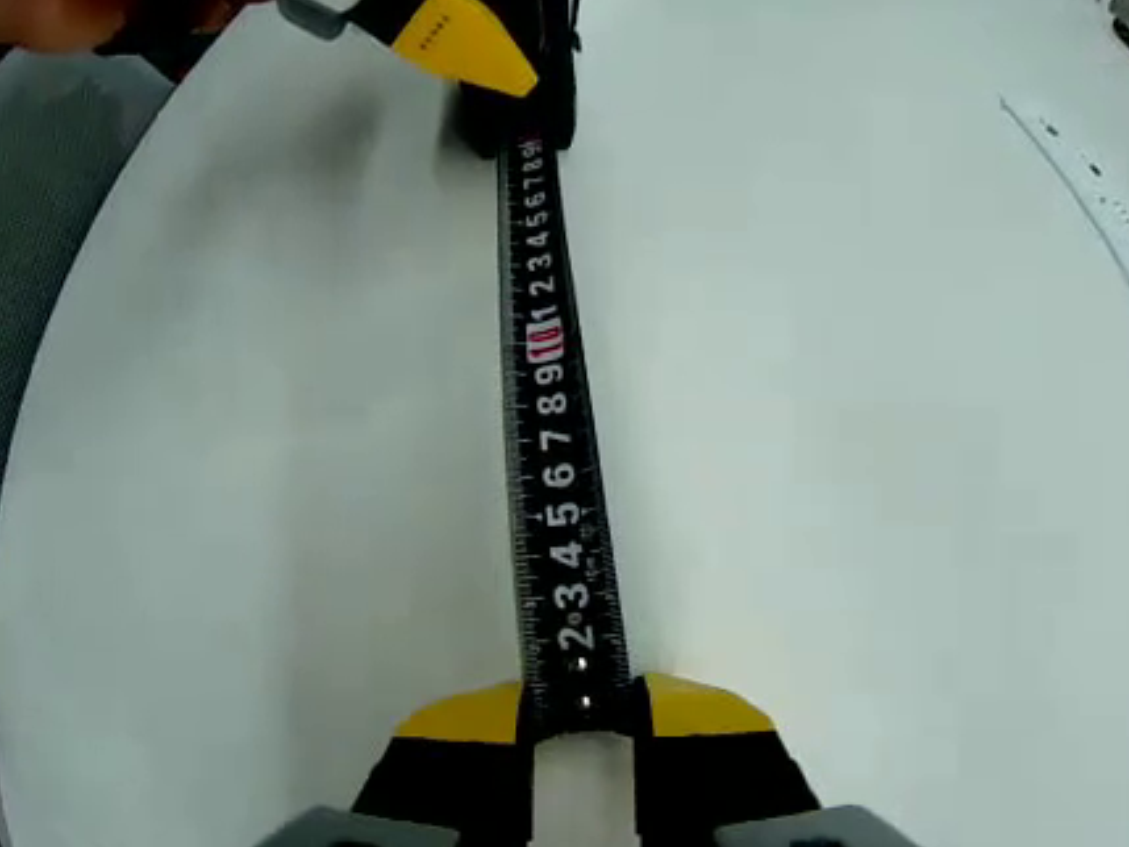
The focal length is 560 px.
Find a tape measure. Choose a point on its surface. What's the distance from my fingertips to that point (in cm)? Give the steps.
Where the fingertips would meet: pixel (605, 674), depth ≈ 12.5 cm
Tape measure: pixel (575, 669), depth ≈ 11.0 cm
Forward = object depth − fingertip depth = 11.0 − 12.5 = -1.5 cm
Right of the fingertips ≈ -0.7 cm
Down from the fingertips ≈ -0.9 cm
Total distance = √(forward² + right² + down²) = √((-1.5)² + (-0.7)² + (-0.9)²) = 1.9 cm
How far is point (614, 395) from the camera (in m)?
0.16
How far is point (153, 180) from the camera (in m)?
0.25
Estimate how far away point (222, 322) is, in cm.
18.8
